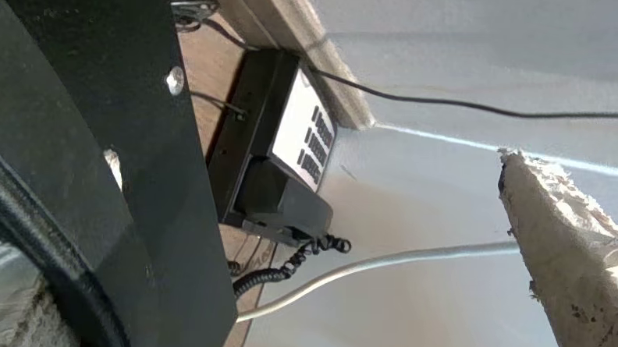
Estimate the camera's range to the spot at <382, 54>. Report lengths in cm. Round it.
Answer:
40
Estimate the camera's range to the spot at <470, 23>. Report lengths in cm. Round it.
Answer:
32
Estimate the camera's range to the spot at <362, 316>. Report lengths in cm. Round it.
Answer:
57
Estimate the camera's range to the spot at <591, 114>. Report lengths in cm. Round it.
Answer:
41
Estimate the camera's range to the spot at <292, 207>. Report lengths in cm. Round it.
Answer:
43
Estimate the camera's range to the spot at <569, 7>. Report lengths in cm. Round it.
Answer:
28
